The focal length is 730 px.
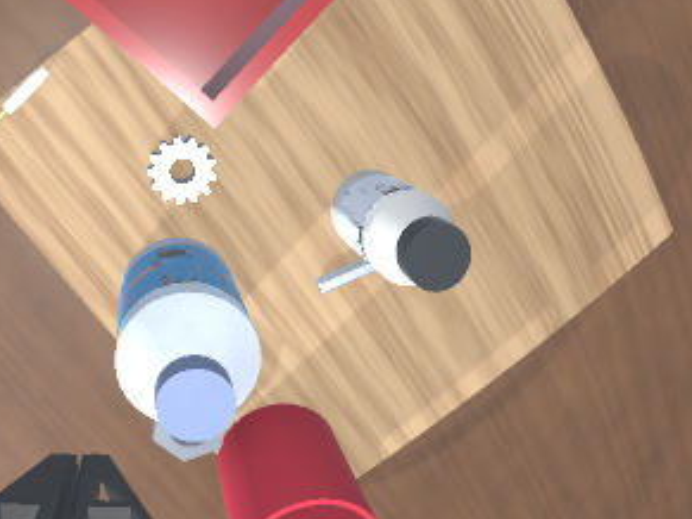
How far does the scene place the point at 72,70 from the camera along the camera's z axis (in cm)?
33.6

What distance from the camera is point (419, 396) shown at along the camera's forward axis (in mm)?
439

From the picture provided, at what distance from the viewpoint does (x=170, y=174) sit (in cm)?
35.8

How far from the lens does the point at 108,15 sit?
261 millimetres

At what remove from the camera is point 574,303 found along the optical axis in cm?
45.3

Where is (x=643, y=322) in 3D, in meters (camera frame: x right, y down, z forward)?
(0.205, 0.040, 0.474)

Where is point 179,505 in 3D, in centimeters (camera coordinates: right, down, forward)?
(-9.8, 15.0, 41.8)

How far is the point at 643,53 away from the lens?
421 millimetres

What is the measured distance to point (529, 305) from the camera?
0.44 m

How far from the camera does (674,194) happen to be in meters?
0.45
